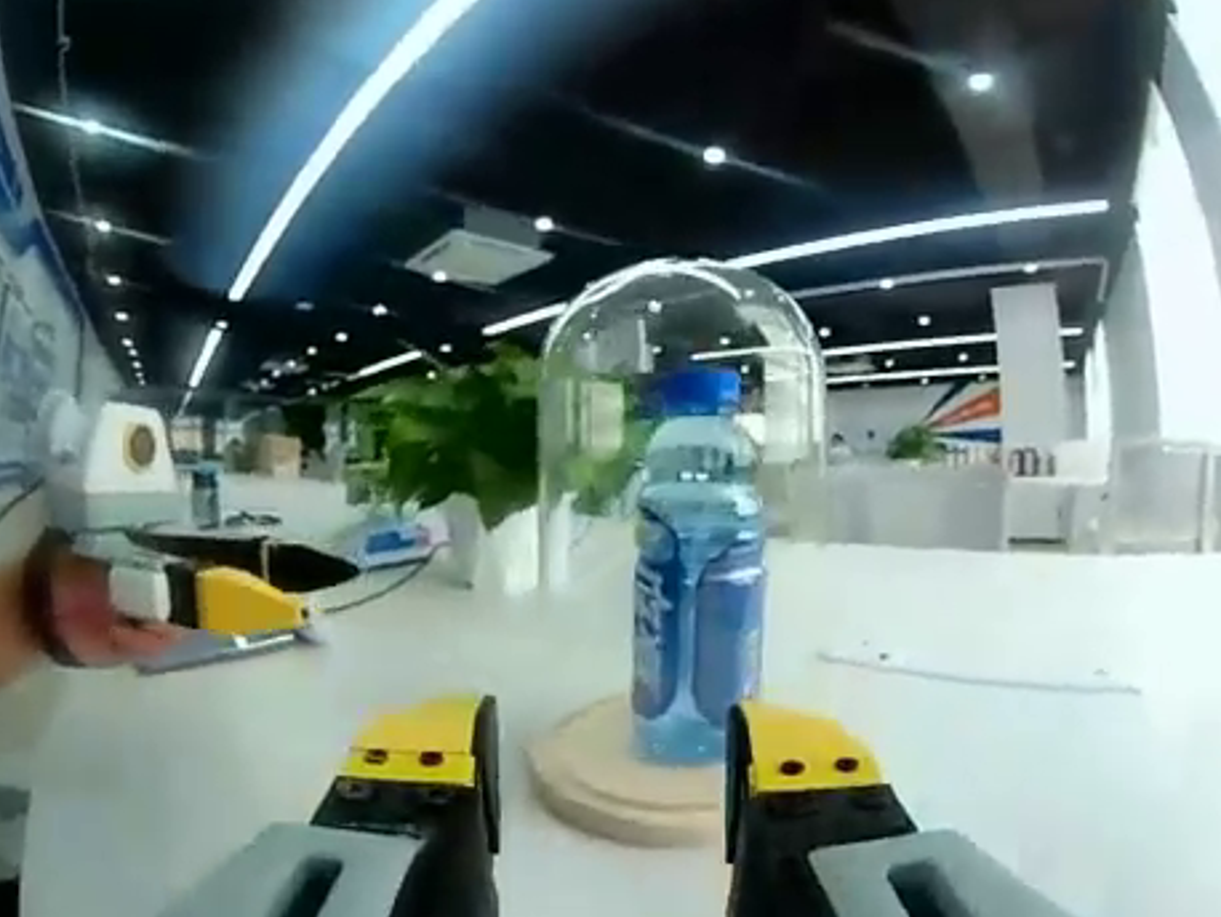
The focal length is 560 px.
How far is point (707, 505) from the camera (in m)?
0.265
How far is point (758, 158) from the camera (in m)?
3.113
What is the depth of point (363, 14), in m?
1.876
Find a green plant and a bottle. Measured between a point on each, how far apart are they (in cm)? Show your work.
Green plant: at (451, 430), depth ≈ 61.3 cm
Bottle: at (702, 510), depth ≈ 26.4 cm
Offset in the image plane ≈ 22.8 cm
Depth offset = 61.3 - 26.4 = 34.9 cm
Straight-line distance = √(offset in the image plane² + depth offset²) = √(22.8² + 34.9²) = 41.7 cm
